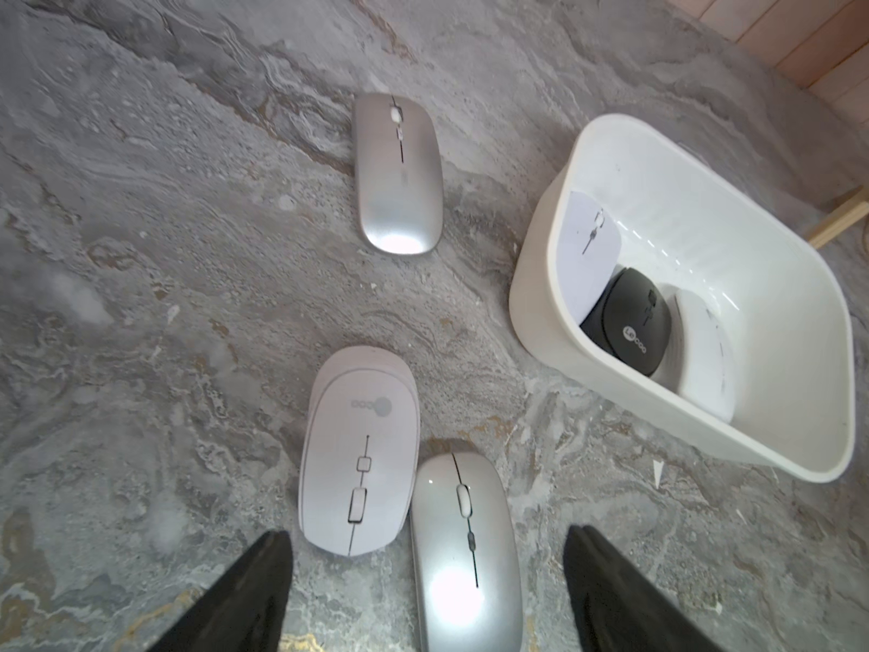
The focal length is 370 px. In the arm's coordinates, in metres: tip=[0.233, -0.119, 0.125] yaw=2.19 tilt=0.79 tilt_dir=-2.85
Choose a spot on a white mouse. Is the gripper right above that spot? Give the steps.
White mouse: pixel (359, 451)
Where the gripper would land: (372, 494)
Offset right in the image ≈ -0.007 m
Offset up in the image ≈ 0.018 m
Image right, in the arm's axes = (cos(yaw), sin(yaw)) = (cos(2.19), sin(2.19)) = (-0.580, 0.814)
Image up, in the arm's axes = (-sin(yaw), cos(yaw)) = (-0.814, -0.580)
Move = offset right * image right + offset up * image up = -0.007 * (-0.580, 0.814) + 0.018 * (-0.814, -0.580) = (-0.011, -0.016) m
New position = tip + move = (0.233, -0.119) + (-0.011, -0.016) = (0.222, -0.135) m
Length of the move = sqrt((-0.011)^2 + (-0.016)^2) = 0.019 m
Lined up (within 0.02 m)? 0.019 < 0.02, so yes
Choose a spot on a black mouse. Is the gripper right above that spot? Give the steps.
Black mouse: pixel (629, 322)
Where the gripper would land: (372, 494)
Offset right in the image ≈ 0.166 m
Offset up in the image ≈ 0.093 m
Image right, in the arm's axes = (cos(yaw), sin(yaw)) = (cos(2.19), sin(2.19)) = (-0.580, 0.814)
Image up, in the arm's axes = (-sin(yaw), cos(yaw)) = (-0.814, -0.580)
Move = offset right * image right + offset up * image up = 0.166 * (-0.580, 0.814) + 0.093 * (-0.814, -0.580) = (-0.172, 0.081) m
New position = tip + move = (0.233, -0.119) + (-0.172, 0.081) = (0.061, -0.038) m
Length of the move = sqrt((-0.172)^2 + 0.081^2) = 0.190 m
Lined up (within 0.02 m)? 0.190 >= 0.02, so no
